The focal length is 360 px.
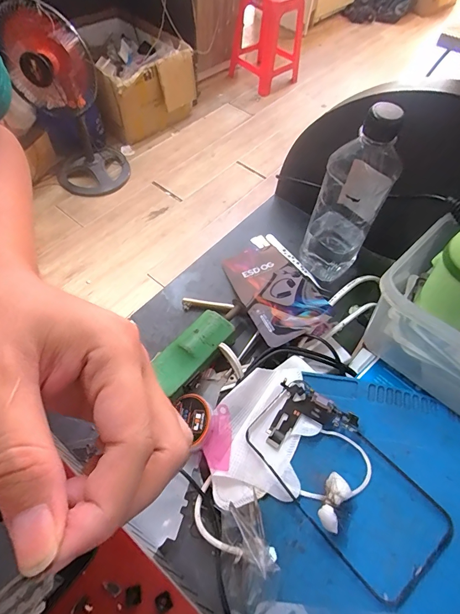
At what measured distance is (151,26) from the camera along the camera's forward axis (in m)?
1.787

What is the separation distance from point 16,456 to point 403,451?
0.259m

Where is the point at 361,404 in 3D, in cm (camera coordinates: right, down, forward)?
(11.0, 8.2, 29.7)

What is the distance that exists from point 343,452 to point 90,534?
217 millimetres

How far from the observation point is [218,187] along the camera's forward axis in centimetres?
173.8

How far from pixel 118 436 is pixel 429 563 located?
229 millimetres

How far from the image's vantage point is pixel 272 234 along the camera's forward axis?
47.3 centimetres

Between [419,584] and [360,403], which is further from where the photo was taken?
[360,403]

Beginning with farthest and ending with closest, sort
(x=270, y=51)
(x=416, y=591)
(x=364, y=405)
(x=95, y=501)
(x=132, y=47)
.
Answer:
1. (x=270, y=51)
2. (x=132, y=47)
3. (x=364, y=405)
4. (x=416, y=591)
5. (x=95, y=501)

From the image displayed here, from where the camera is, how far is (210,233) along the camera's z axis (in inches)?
62.61

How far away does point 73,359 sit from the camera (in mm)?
147

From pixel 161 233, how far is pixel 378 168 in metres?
1.322

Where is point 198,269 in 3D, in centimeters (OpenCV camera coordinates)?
(-3.9, -4.7, 44.2)

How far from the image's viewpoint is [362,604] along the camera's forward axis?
0.766 feet

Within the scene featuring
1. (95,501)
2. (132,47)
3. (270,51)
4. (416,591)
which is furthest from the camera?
(270,51)

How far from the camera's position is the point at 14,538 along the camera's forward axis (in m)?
0.118

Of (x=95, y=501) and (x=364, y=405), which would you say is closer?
(x=95, y=501)

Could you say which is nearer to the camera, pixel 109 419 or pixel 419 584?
pixel 109 419

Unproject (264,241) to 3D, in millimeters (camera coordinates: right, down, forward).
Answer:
(45, -86, 466)

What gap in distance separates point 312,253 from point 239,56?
2365 mm

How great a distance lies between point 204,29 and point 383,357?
228.3 cm

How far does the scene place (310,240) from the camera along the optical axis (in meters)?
0.436

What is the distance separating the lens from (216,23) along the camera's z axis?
6.538 ft
